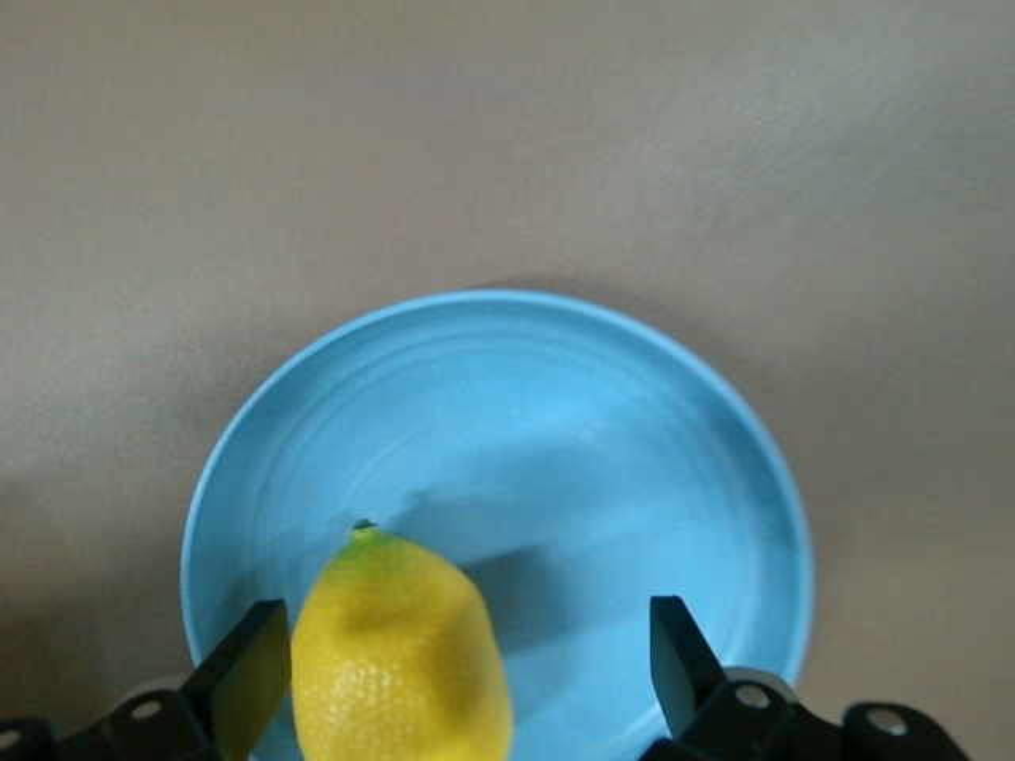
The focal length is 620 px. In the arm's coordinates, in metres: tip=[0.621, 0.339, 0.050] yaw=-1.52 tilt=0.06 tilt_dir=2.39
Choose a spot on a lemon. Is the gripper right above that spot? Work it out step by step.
Lemon: at (400, 680)
Where the gripper would land: (477, 572)
Gap right in the image ~ -0.018 m
Gap up in the image ~ -0.013 m
Image right, in the arm's axes = (cos(yaw), sin(yaw)) = (cos(-1.52), sin(-1.52)) = (0.051, -0.999)
Image up, in the arm's axes = (-sin(yaw), cos(yaw)) = (0.999, 0.051)
Move = gap right * image right + gap up * image up = -0.018 * (0.051, -0.999) + (-0.013) * (0.999, 0.051) = (-0.014, 0.017) m
Goal = tip + move = (0.621, 0.339) + (-0.014, 0.017) = (0.607, 0.356) m
Length of the move = sqrt((-0.014)**2 + 0.017**2) = 0.022 m
Lined up (within 0.02 m)? 0.022 >= 0.02, so no
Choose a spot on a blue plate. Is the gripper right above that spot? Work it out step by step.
Blue plate: at (536, 436)
Where the gripper would land: (477, 572)
Gap right in the image ~ 0.018 m
Gap up in the image ~ 0.037 m
Image right, in the arm's axes = (cos(yaw), sin(yaw)) = (cos(-1.52), sin(-1.52)) = (0.051, -0.999)
Image up, in the arm's axes = (-sin(yaw), cos(yaw)) = (0.999, 0.051)
Move = gap right * image right + gap up * image up = 0.018 * (0.051, -0.999) + 0.037 * (0.999, 0.051) = (0.038, -0.016) m
Goal = tip + move = (0.621, 0.339) + (0.038, -0.016) = (0.659, 0.323) m
Length of the move = sqrt(0.038**2 + (-0.016)**2) = 0.041 m
Lined up (within 0.02 m)? 0.041 >= 0.02, so no
